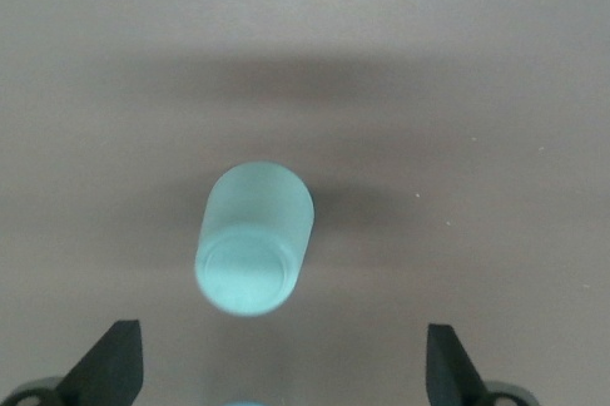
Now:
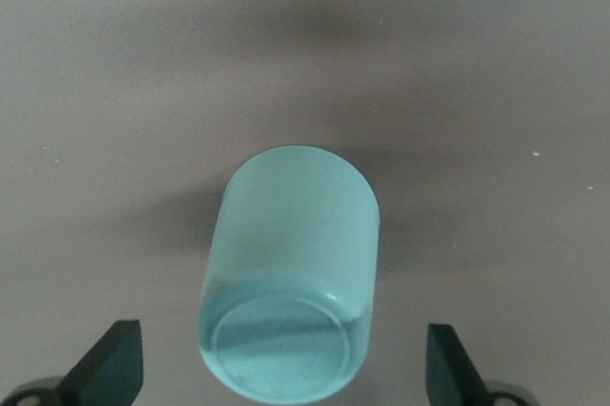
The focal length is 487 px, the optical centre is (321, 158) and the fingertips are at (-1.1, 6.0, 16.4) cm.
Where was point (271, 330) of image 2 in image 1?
[240, 260]
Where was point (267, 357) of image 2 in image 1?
[236, 276]
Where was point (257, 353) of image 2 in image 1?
[230, 273]
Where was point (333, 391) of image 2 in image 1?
[275, 305]
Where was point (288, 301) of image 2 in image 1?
[254, 242]
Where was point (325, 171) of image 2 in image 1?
[283, 178]
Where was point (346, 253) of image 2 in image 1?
[289, 224]
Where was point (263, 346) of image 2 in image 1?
[235, 269]
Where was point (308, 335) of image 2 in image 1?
[263, 265]
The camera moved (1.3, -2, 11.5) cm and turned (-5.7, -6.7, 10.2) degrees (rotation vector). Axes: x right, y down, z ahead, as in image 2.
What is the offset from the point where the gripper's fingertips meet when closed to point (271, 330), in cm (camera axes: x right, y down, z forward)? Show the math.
Same point in image 1: (240, 260)
Lens distortion: small
With the camera's turn undone = (240, 260) rotated by (5.7, 6.7, -10.2) degrees = (313, 217)
Disparity in y = 217 - 330 = -113 px
Pixels from centre = 217 - 158 = 59 px
Depth = (focal length * move down - pixels from centre * move ahead) / disparity = (487 * (-2) - 59 * 11.5) / (-113) = (-974 - 678.5) / (-113) = -1652.5 / (-113) = 14.6 cm
Right of the camera = (x - centre x) * depth / focal length = (271 - 321) * 14.6 / 487 = -1.5 cm
Down from the camera = (y - centre y) * depth / focal length = (330 - 158) * 14.6 / 487 = 5.2 cm
From the fingertips = (right, down, depth) - fingertips = (-1.5, 5.2, 14.6) - (-1.1, 6.0, 16.4) = (-0.4, -0.8, -1.8) cm
If I closed now, would that point be between the fingertips? maybe
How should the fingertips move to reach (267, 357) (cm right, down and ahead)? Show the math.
Same point in image 1: (236, 276)
Lens distortion: small
With the camera's turn undone = (236, 276) rotated by (5.7, 6.7, -10.2) degrees = (312, 233)
Disparity in y = 233 - 357 = -124 px
Pixels from centre = 233 - 158 = 75 px
Depth = (focal length * move down - pixels from centre * move ahead) / disparity = (487 * (-2) - 75 * 11.5) / (-124) = (-974 - 862.5) / (-124) = -1836.5 / (-124) = 14.8 cm
Right of the camera = (x - centre x) * depth / focal length = (267 - 321) * 14.8 / 487 = -1.6 cm
Down from the camera = (y - centre y) * depth / focal length = (357 - 158) * 14.8 / 487 = 6.0 cm
From the fingertips = (right, down, depth) - fingertips = (-1.6, 6.0, 14.8) - (-1.1, 6.0, 16.4) = (-0.5, 0.0, -1.6) cm
If I closed now, would that point be between the fingertips? yes
